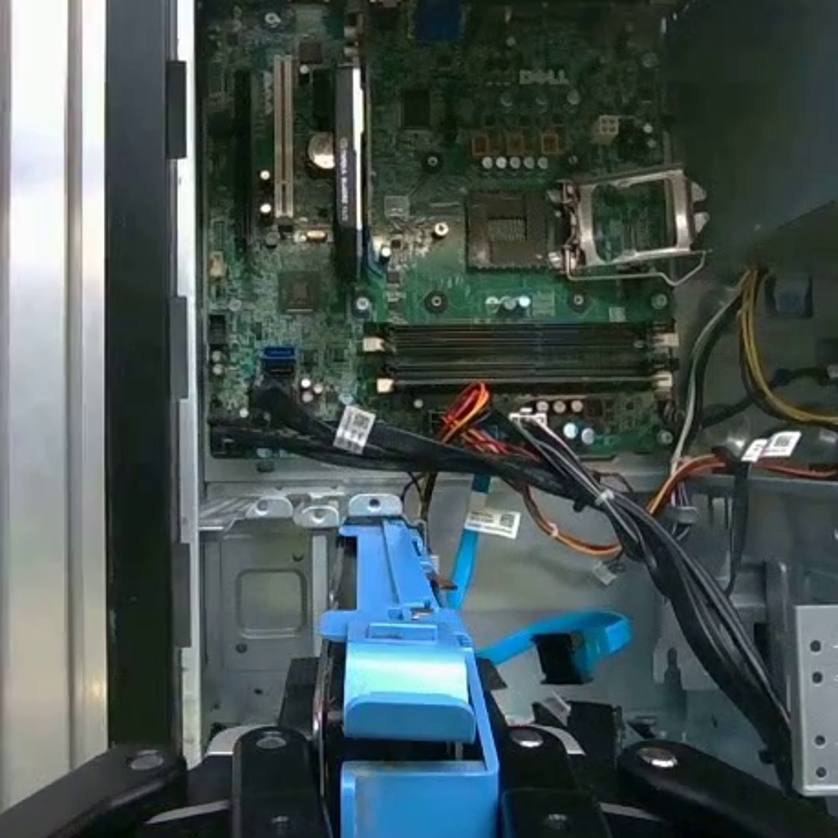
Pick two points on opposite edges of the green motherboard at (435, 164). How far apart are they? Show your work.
Real size ≈ 20.4 cm
Edges: (433, 24), (439, 412)
Size in the image = √((439 - 433)² + (412 - 24)²) = 388 px
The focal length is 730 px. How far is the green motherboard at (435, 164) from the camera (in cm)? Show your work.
Distance = focal length × real size / size in the image = 730 × 20.4 / 388 = 38.4 cm
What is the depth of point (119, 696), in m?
0.22
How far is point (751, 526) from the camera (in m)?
0.31
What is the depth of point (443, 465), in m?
0.31
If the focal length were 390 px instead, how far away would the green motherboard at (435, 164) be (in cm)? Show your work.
Distance = focal length × real size / size in the image = 390 × 20.4 / 388 = 20.5 cm
